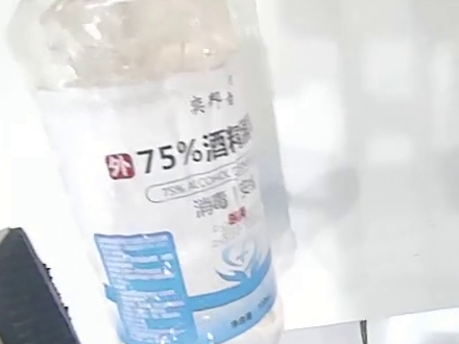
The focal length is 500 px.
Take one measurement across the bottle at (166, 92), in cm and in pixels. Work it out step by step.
Actual span ≈ 5.8 cm
Edges: (48, 134), (238, 67)
Span in pixels = √((238 − 48)² + (134 − 67)²) = 201 px
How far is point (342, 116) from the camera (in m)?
0.20
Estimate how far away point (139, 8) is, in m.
0.13
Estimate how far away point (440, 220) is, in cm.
21.9
